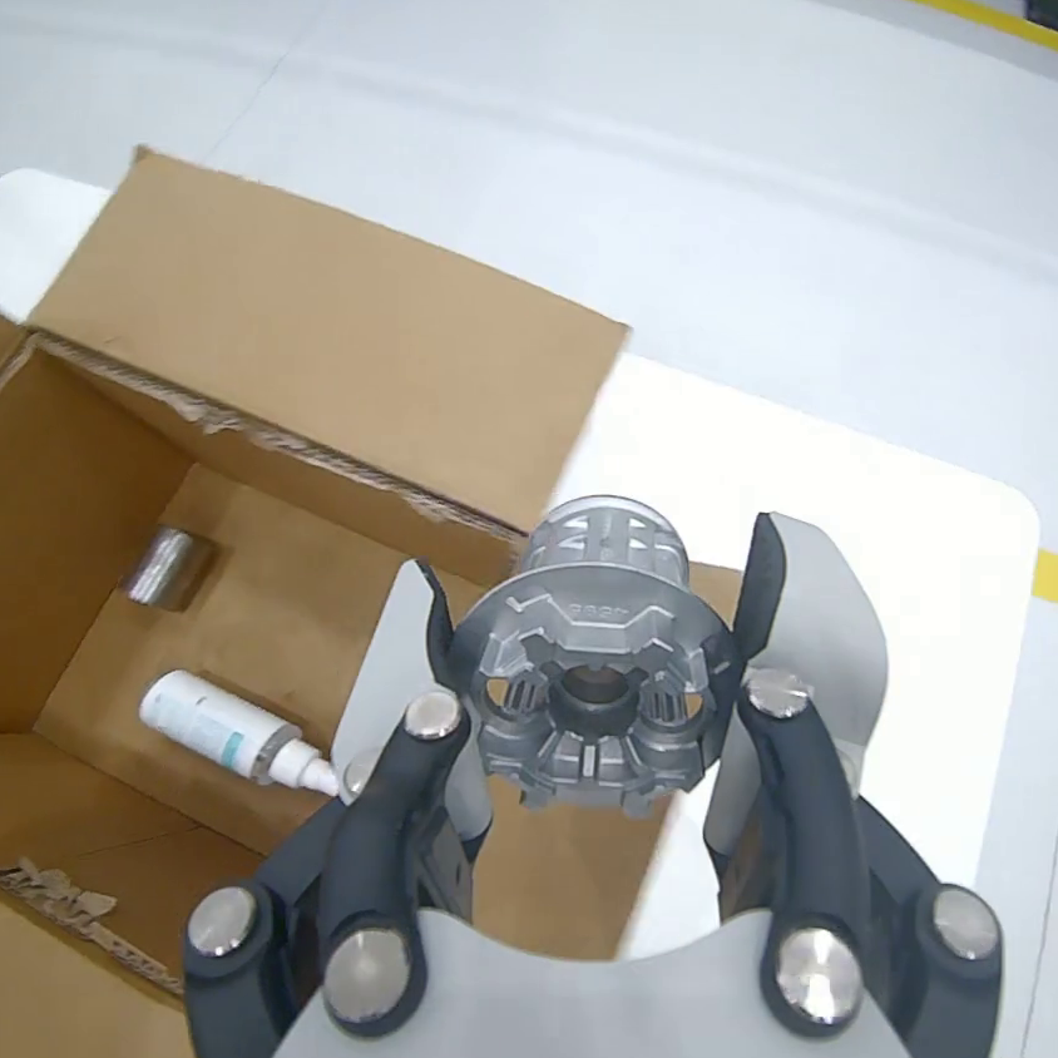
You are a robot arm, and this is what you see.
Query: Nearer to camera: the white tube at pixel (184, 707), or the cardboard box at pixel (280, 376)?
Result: The cardboard box.
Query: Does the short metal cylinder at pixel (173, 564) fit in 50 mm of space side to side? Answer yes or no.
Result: Yes.
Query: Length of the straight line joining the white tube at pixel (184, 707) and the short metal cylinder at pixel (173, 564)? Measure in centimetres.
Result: 9.8 cm.
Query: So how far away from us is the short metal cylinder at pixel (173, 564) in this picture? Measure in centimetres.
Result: 39.9 cm.
